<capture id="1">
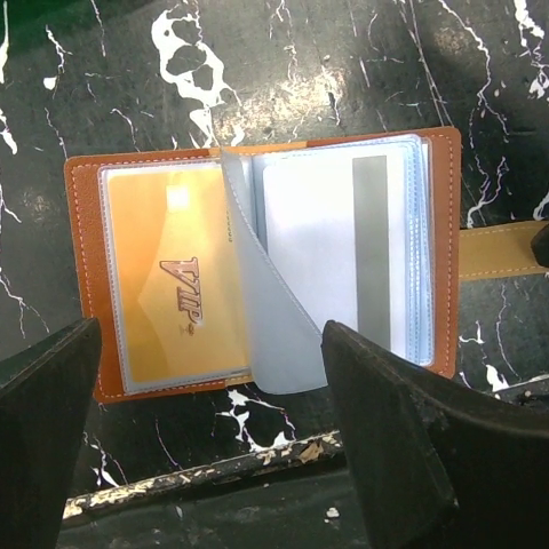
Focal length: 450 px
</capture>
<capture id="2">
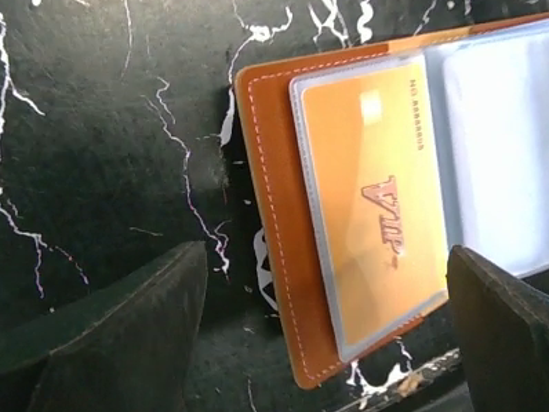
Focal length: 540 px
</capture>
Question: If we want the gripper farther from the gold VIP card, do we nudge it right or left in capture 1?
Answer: right

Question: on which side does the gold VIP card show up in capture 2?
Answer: right

